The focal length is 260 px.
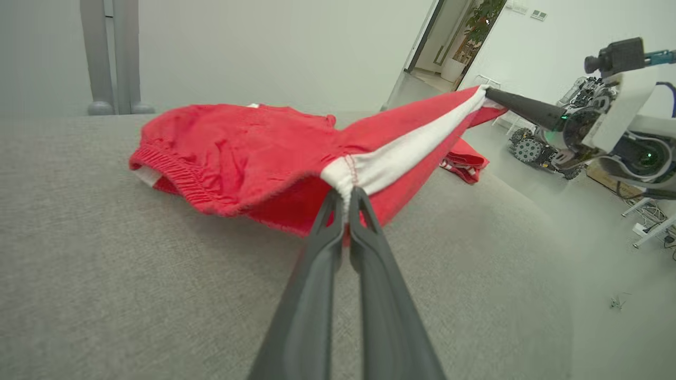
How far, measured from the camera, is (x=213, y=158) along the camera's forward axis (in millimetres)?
202

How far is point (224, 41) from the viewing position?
566 mm

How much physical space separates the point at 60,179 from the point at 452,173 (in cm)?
47.2

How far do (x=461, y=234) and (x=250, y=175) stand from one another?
9.64 inches

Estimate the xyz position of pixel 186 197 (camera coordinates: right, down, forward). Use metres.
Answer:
(-0.100, 0.011, 0.169)

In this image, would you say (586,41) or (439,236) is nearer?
(439,236)

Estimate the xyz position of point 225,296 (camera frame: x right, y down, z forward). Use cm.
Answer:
(-6.6, 6.8, 14.9)

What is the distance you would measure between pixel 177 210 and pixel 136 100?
488 millimetres

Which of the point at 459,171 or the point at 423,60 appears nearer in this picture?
the point at 459,171

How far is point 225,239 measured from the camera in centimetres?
17.9

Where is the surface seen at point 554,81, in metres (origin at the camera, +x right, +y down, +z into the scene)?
(2.611, -1.204, 3.011)

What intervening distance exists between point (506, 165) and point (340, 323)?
233.8 centimetres

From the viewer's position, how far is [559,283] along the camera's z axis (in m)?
0.32

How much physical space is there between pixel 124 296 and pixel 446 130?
20.9 cm

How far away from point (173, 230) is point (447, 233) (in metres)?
0.26

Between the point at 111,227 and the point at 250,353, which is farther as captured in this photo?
the point at 111,227

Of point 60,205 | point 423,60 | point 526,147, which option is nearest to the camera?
point 60,205

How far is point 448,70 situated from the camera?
4.71m

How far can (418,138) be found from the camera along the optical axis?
0.462ft

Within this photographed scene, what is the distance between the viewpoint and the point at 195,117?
0.766 ft

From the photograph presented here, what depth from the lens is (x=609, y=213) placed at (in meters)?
2.00

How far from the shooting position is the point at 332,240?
7.6 cm

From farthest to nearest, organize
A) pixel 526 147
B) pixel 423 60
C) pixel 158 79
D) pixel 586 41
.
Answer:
pixel 423 60 → pixel 586 41 → pixel 526 147 → pixel 158 79
